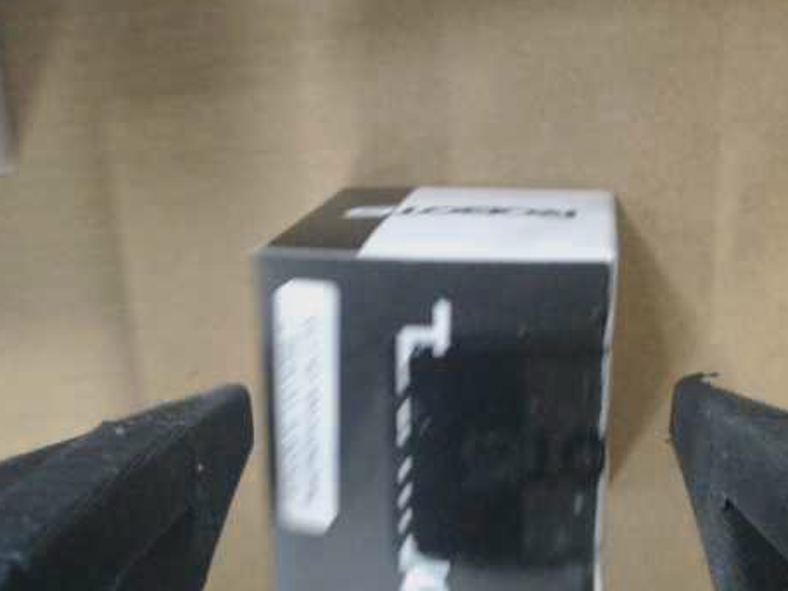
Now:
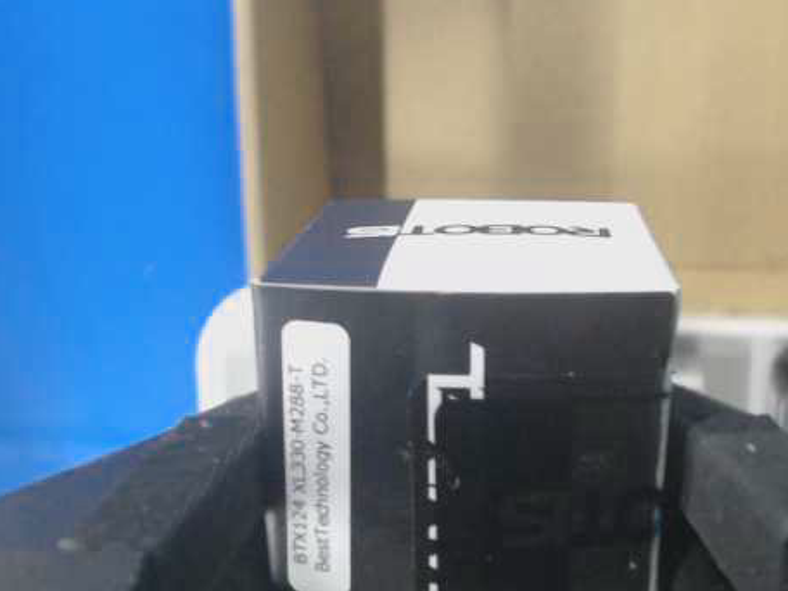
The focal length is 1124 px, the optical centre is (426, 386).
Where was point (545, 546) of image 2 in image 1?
moved
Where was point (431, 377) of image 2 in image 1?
moved
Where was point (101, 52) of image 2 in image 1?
out of view
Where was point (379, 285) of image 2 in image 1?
moved
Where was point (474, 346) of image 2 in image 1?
moved
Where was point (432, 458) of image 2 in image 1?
moved
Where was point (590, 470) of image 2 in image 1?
moved
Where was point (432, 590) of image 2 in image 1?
moved
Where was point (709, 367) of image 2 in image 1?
out of view
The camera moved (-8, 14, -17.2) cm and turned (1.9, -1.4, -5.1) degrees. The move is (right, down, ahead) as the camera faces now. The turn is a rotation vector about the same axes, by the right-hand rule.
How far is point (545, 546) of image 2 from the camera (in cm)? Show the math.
Same point in image 1: it moved, so can't triangulate
Estimated depth ≈ 12.9 cm
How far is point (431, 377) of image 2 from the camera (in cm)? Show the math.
Same point in image 1: it moved, so can't triangulate
Estimated depth ≈ 12.4 cm
